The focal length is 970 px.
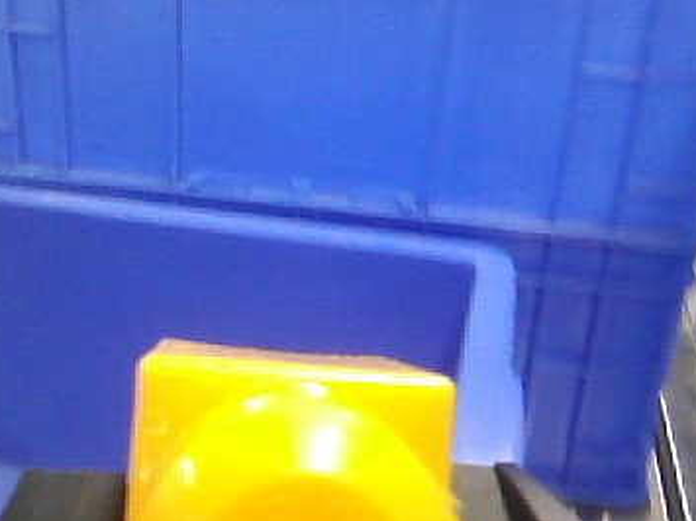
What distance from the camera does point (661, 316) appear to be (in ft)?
1.70

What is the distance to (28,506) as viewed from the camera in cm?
9.9

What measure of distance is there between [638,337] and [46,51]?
350mm

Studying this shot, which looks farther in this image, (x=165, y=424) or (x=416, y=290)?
(x=416, y=290)

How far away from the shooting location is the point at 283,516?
76 millimetres

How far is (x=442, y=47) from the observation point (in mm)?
482

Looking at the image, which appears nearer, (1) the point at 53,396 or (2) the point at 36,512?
(2) the point at 36,512

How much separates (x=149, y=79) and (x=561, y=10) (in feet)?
0.69

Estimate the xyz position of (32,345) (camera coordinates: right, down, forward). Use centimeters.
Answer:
(-17.1, 4.6, 51.3)

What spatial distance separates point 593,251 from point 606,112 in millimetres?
72

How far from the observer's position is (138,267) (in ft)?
1.58

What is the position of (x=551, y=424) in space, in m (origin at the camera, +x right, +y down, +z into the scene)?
(0.113, 0.092, 0.553)

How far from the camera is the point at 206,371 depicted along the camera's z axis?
0.09m

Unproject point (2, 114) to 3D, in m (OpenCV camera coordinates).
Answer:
(-0.193, -0.082, 0.532)

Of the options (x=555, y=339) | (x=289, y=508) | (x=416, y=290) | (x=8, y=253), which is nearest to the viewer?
(x=289, y=508)

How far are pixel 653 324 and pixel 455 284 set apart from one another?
5.10 inches

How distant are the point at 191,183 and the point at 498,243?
16.8cm

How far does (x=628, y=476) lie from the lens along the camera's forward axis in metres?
0.56

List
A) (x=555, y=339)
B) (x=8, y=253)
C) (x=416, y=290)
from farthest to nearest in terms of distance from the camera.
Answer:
(x=555, y=339)
(x=8, y=253)
(x=416, y=290)

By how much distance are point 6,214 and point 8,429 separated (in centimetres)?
13.1

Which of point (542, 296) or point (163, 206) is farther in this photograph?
point (542, 296)

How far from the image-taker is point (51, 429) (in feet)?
1.74

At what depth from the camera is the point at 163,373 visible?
0.09 m
